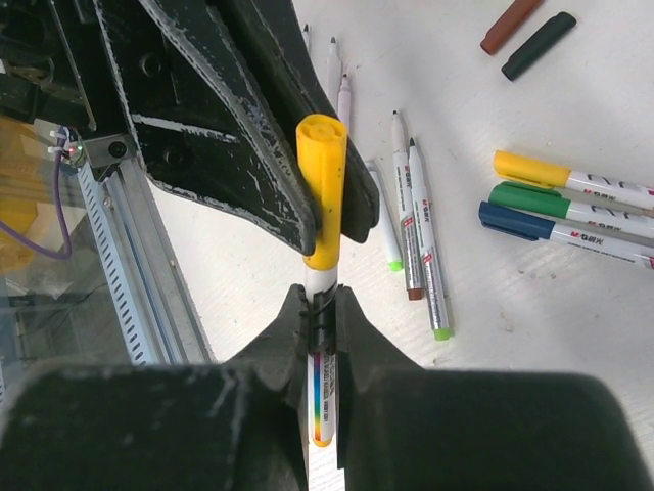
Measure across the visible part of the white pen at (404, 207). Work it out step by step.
Actual size ~ 13.0 cm
Edges: (394, 111), (415, 298)
Size in the image = sqrt((415 - 394)**2 + (298 - 111)**2) = 188 px
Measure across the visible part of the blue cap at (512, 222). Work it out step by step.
Actual size ~ 3.9 cm
Edges: (479, 212), (549, 233)
Size in the image = sqrt((549 - 479)**2 + (233 - 212)**2) = 73 px
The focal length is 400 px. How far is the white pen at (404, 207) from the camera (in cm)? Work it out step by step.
Depth = focal length * actual size / size in the image = 400 * 13.0 / 188 = 27.7 cm
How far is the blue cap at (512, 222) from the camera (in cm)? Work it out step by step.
Depth = focal length * actual size / size in the image = 400 * 3.9 / 73 = 21.4 cm
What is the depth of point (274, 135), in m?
0.100
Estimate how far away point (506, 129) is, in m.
0.242
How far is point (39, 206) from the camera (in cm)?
61.8
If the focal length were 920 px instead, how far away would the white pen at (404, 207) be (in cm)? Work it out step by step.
Depth = focal length * actual size / size in the image = 920 * 13.0 / 188 = 63.6 cm
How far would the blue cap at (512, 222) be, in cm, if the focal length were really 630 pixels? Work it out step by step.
Depth = focal length * actual size / size in the image = 630 * 3.9 / 73 = 33.7 cm
